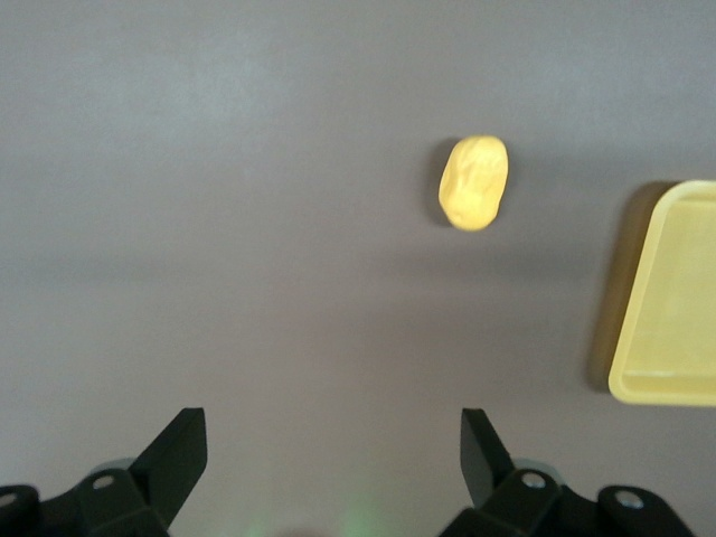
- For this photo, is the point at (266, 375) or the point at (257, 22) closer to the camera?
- The point at (257, 22).
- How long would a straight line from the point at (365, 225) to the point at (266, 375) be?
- 8.7 inches.
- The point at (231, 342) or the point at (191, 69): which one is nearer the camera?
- The point at (191, 69).
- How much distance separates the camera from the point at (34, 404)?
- 21.5 inches.
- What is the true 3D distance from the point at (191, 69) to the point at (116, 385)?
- 15.1 inches.
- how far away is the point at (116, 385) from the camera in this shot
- 21.1 inches.
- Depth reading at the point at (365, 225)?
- 18.5 inches.
